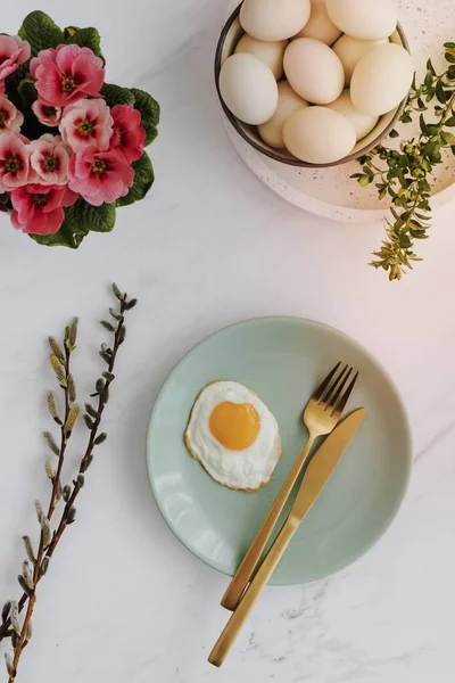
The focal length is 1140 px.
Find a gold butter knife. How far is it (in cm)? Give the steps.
Location: (290, 526)
Edges: (213, 663), (361, 408)
Span in pixels = sqrt((361 - 213)^2 + (663 - 408)^2) = 295 px
True span ≈ 22.4 cm
Depth = focal length * true span / span in pixels = 1140 * 22.4 / 295 = 86.6 cm
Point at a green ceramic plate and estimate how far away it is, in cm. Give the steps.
Location: (286, 395)
Edges: (170, 375), (390, 520)
Span in pixels = sqrt((390 - 170)^2 + (520 - 375)^2) = 263 px
True span ≈ 20.4 cm
Depth = focal length * true span / span in pixels = 1140 * 20.4 / 263 = 88.4 cm
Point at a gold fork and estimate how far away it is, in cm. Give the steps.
Location: (316, 427)
Edges: (228, 607), (348, 365)
Span in pixels = sqrt((348 - 228)^2 + (607 - 365)^2) = 270 px
True span ≈ 20.6 cm
Depth = focal length * true span / span in pixels = 1140 * 20.6 / 270 = 87.0 cm
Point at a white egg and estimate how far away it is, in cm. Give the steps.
Location: (233, 436)
Edges: (208, 385), (259, 487)
Span in pixels = sqrt((259 - 208)^2 + (487 - 385)^2) = 114 px
True span ≈ 8.8 cm
Depth = focal length * true span / span in pixels = 1140 * 8.8 / 114 = 88.0 cm
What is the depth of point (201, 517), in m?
0.889
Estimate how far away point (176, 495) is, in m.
0.887
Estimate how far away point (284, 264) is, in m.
0.889
